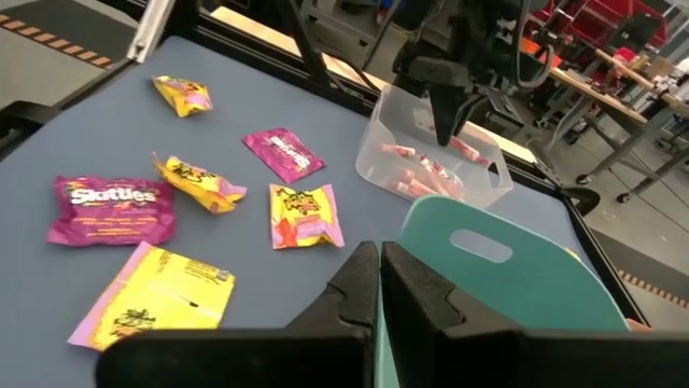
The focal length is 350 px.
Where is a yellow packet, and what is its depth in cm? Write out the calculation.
Position in the image: (207, 186)
Edges: (155, 166), (233, 202)
Size in the image = sqrt((233 - 155)^2 + (202 - 166)^2) = 86 px
Actual size ≈ 7.2 cm
Distance = focal length * actual size / size in the image = 350 * 7.2 / 86 = 29.3 cm
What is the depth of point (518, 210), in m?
0.570
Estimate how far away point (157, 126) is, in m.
0.365
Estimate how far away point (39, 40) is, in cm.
158.2
